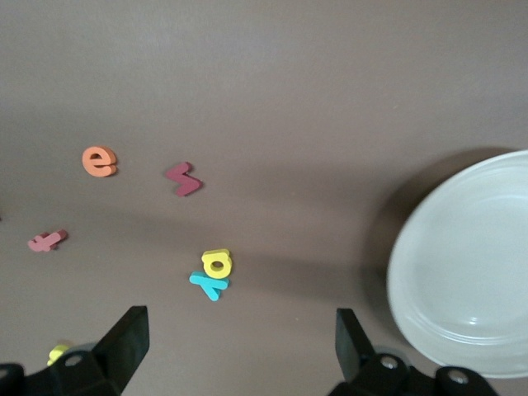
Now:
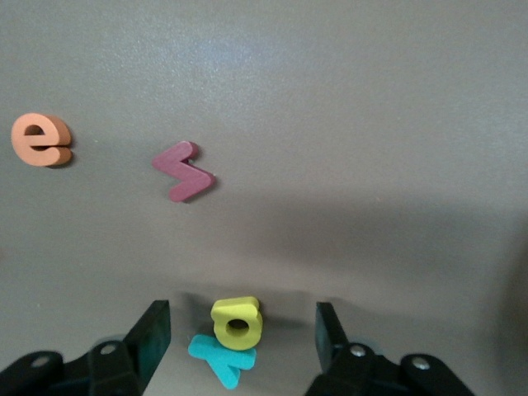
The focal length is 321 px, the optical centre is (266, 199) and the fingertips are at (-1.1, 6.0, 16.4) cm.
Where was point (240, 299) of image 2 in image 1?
[218, 250]
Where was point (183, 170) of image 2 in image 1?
[183, 179]
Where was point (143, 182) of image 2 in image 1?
[159, 185]
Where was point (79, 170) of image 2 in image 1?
[121, 178]
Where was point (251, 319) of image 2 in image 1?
[224, 261]
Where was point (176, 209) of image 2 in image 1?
[179, 200]
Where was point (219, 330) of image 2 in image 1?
[206, 267]
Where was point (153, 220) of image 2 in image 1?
[166, 206]
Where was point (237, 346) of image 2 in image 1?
[217, 276]
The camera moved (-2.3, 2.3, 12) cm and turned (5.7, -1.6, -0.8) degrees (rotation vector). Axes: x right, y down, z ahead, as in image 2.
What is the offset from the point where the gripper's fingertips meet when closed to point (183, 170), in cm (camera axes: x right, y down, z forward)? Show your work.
In image 1: (183, 179)
Lens distortion: small
Without the rotation = (183, 179) rotated by (-5.7, 1.6, 0.8) degrees = (193, 210)
Shift in y = 210 − 170 = 40 px
Pixels from centre = 210 − 199 = 11 px
Depth = (focal length × move down − pixels from centre × move ahead) / shift = (321 × 2.3 − 11 × 12) / 40 = (738.3 − 132) / 40 = 606.3 / 40 = 15.2 cm
Right of the camera = (x − centre x) × depth / focal length = (183 − 266) × 15.2 / 321 = -3.9 cm
Down from the camera = (y − centre y) × depth / focal length = (170 − 199) × 15.2 / 321 = -1.4 cm
From the fingertips = (right, down, depth) − fingertips = (-3.9, -1.4, 15.2) − (-1.1, 6.0, 16.4) = (-2.8, -7.4, -1.2) cm
Between the fingers? no
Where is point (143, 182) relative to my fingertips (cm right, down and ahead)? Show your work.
In image 1: (159, 185)
Lens distortion: small
Without the rotation = (159, 185) rotated by (-5.7, 1.6, 0.8) degrees = (169, 216)
Shift in y = 216 − 182 = 34 px
Pixels from centre = 216 − 199 = 17 px
Depth = (focal length × move down − pixels from centre × move ahead) / shift = (321 × 2.3 − 17 × 12) / 34 = (738.3 − 204) / 34 = 534.3 / 34 = 15.7 cm
Right of the camera = (x − centre x) × depth / focal length = (143 − 266) × 15.7 / 321 = -6.0 cm
Down from the camera = (y − centre y) × depth / focal length = (182 − 199) × 15.7 / 321 = -0.8 cm
From the fingertips = (right, down, depth) − fingertips = (-6.0, -0.8, 15.7) − (-1.1, 6.0, 16.4) = (-4.9, -6.8, -0.7) cm
Between the fingers? no
